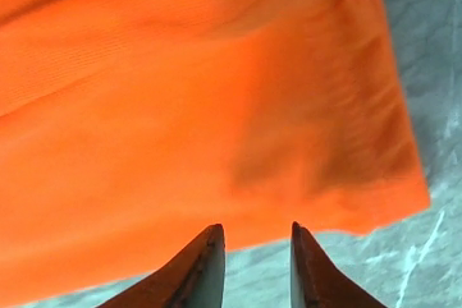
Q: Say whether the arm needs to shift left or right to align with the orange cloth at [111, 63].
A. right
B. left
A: B
